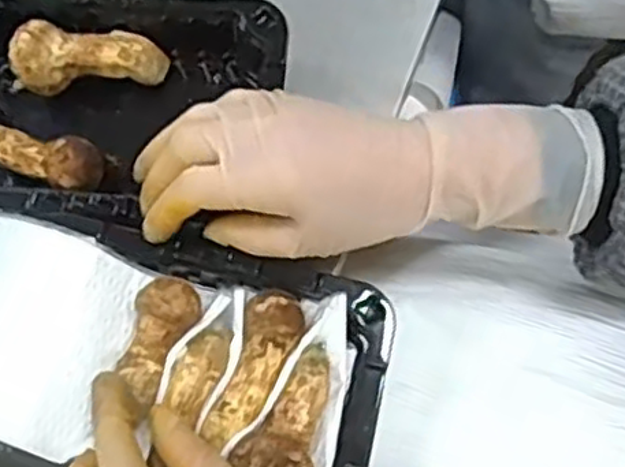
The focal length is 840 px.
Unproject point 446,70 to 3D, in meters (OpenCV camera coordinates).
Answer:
(0.113, -0.138, 0.709)

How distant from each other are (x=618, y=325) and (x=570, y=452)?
7.7 centimetres

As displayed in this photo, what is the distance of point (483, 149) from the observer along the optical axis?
0.381 meters

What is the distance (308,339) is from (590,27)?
366 millimetres

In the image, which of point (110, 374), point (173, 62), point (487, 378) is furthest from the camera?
point (173, 62)

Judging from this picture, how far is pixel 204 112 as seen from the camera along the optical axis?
38.7 centimetres

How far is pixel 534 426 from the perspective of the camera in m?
0.400

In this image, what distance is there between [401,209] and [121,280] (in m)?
0.140

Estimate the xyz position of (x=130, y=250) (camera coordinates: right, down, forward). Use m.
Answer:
(-0.089, 0.008, 0.410)

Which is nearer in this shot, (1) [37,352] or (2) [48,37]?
(1) [37,352]

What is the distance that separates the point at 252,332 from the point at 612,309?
0.628 ft

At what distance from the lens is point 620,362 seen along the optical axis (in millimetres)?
411

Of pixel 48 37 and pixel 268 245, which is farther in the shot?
pixel 48 37

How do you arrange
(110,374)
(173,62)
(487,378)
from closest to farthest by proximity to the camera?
1. (110,374)
2. (487,378)
3. (173,62)

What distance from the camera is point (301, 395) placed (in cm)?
37.7

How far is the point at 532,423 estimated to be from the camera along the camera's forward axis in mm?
401

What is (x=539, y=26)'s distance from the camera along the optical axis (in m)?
0.694

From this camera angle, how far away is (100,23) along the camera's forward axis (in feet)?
1.525

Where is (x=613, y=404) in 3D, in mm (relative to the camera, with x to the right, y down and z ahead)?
(143, 82, 397)

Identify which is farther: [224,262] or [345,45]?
[345,45]

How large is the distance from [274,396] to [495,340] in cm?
12.3

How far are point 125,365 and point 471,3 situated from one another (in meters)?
0.496

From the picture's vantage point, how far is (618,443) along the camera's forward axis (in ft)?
1.262
